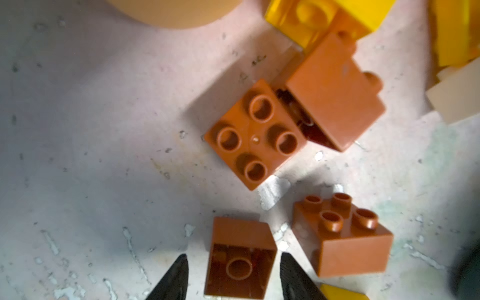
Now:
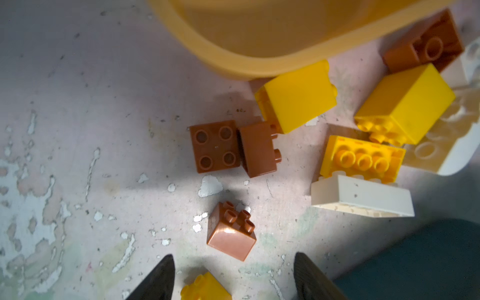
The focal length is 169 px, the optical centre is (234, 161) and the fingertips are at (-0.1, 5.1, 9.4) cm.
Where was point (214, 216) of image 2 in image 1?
[299, 224]
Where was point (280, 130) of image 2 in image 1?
[362, 31]
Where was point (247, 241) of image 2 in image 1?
[378, 242]
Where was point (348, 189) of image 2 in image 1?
out of view
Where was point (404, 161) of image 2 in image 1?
out of view
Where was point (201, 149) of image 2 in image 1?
[237, 157]
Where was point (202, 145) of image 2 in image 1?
[236, 151]
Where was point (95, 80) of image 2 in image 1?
[69, 156]
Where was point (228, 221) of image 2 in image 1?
[330, 230]
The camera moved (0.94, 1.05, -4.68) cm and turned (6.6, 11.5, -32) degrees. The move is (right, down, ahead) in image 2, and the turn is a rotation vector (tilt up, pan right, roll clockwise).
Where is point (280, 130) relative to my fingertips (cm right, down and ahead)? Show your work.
Match in image 1: (362, 31)
Lens distortion: small
Without the rotation = (362, 31) rotated by (-6.6, -11.5, 32) degrees = (345, 135)
Shift in x = 345 - 280 = 65 px
Pixels from centre = 345 - 234 = 111 px
Depth = (focal length * move right - pixels from centre * move ahead) / shift = (169 * 0.94 - 111 * (-4.68)) / 65 = (158.86 - (-519.48)) / 65 = 678.34 / 65 = 10.4 cm
Right of the camera = (x - centre x) * depth / focal length = (280 - 234) * 10.4 / 169 = 2.8 cm
Down from the camera = (y - centre y) * depth / focal length = (130 - 161) * 10.4 / 169 = -1.9 cm
Offset = (right, down, depth) - fingertips = (2.8, -1.9, 10.4) - (-0.1, 5.1, 9.4) = (2.9, -7.0, 1.0) cm
Between the fingers? no
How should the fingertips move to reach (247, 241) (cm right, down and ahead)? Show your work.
Match in image 1: (378, 242)
Lens distortion: small
Without the rotation = (378, 242) rotated by (-6.6, -11.5, 32) degrees = (273, 311)
Shift in y = 311 - 241 = 70 px
Pixels from centre = 311 - 161 = 150 px
Depth = (focal length * move down - pixels from centre * move ahead) / shift = (169 * 1.05 - 150 * (-4.68)) / 70 = (177.45 - (-702)) / 70 = 879.45 / 70 = 12.6 cm
Right of the camera: about 1.0 cm
Down from the camera: about 5.5 cm
Offset = (right, down, depth) - fingertips = (1.0, 5.5, 12.6) - (-0.1, 5.1, 9.4) = (1.1, 0.4, 3.2) cm
Between the fingers? no
